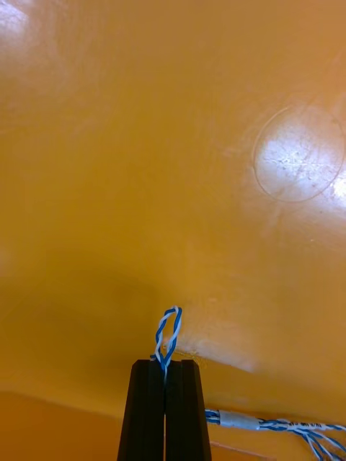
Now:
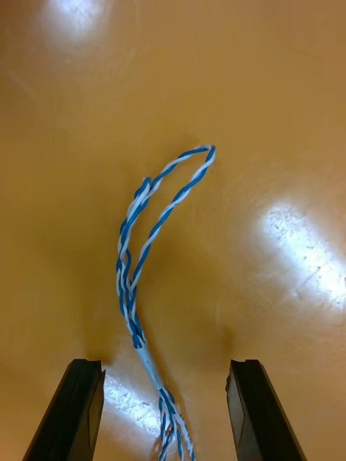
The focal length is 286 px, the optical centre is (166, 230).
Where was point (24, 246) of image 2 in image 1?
[34, 167]
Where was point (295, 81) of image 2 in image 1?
out of view
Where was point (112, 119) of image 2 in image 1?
out of view
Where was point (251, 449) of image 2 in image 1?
on the gripper
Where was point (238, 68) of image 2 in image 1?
out of view
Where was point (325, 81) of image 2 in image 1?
out of view
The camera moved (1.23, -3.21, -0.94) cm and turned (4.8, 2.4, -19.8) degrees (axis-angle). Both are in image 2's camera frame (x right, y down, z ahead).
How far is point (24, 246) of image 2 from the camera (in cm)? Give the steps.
Match in image 1: (34, 167)
Lens distortion: small
Without the rotation = (34, 167) rotated by (-4.8, -2.4, 19.8) degrees = (48, 148)
Disparity in y = 148 - 246 = -98 px
Pixels from centre = 148 - 230 = -82 px
Depth = (focal length · move down - pixels from centre · move ahead) / disparity = (286 · (-3.21) - (-82) · (-0.94)) / (-98) = (-918.06 - 77.08) / (-98) = -995.14 / (-98) = 10.2 cm
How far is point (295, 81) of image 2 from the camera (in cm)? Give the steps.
Match in image 1: out of view, so can't triangulate
Depth by eye ≈ 8.9 cm
